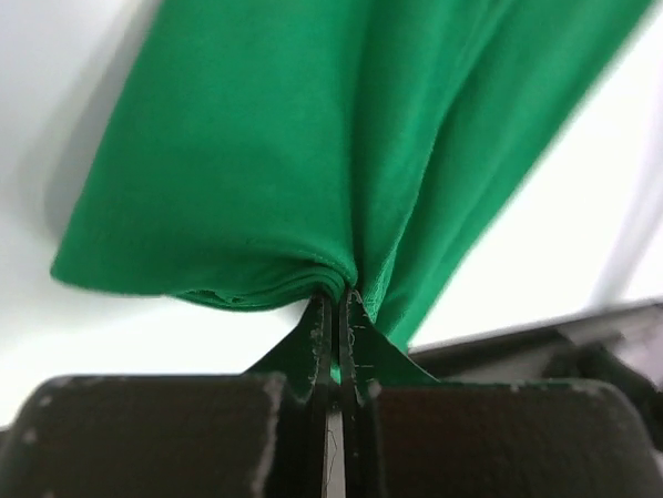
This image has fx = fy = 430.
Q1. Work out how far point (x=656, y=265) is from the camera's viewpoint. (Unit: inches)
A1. 21.5 inches

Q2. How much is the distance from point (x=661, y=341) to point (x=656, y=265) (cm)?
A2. 25.7 centimetres

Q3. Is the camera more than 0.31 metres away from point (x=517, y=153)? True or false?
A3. false

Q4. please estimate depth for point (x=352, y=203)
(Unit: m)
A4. 0.158 metres

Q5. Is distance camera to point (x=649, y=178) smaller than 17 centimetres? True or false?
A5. false

